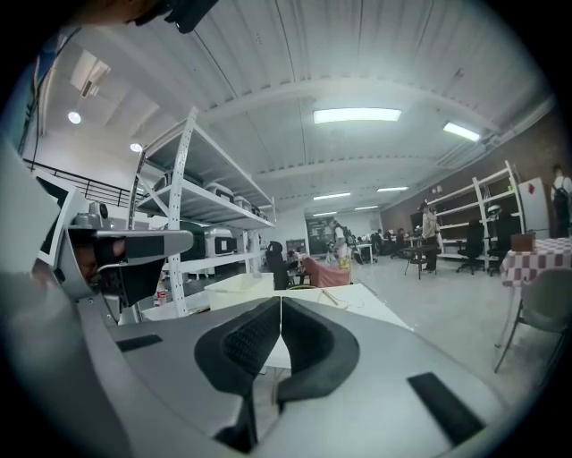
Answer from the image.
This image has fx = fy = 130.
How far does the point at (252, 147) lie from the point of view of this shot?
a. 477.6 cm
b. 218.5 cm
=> b. 218.5 cm
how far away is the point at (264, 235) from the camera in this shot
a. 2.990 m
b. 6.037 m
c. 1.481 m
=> b. 6.037 m
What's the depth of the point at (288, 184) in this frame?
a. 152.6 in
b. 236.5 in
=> a. 152.6 in
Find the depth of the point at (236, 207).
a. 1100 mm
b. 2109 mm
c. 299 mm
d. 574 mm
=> a. 1100 mm
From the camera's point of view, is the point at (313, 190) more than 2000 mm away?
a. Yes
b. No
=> a. Yes
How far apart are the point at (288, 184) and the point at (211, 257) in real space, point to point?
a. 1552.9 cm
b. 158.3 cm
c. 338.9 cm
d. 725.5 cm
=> c. 338.9 cm
